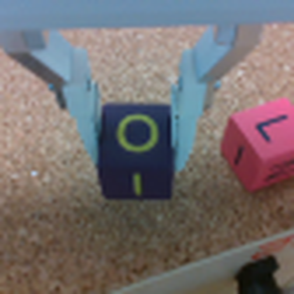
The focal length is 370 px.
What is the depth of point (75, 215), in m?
0.207
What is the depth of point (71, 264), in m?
0.192
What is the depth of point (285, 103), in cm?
20.6
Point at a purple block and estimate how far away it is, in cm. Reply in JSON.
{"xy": [138, 152], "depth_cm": 17.5}
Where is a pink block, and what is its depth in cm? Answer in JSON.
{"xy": [260, 145], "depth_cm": 19.1}
